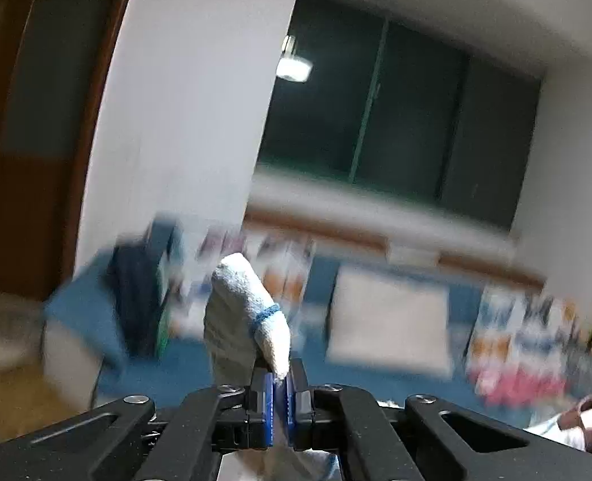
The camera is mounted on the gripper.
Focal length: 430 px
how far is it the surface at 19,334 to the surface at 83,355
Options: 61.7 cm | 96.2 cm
96.2 cm
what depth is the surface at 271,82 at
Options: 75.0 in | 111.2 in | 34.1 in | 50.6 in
75.0 in
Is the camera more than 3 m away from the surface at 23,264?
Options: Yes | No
No
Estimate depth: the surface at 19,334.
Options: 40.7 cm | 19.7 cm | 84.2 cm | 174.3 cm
174.3 cm
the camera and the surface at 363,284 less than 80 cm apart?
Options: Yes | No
No
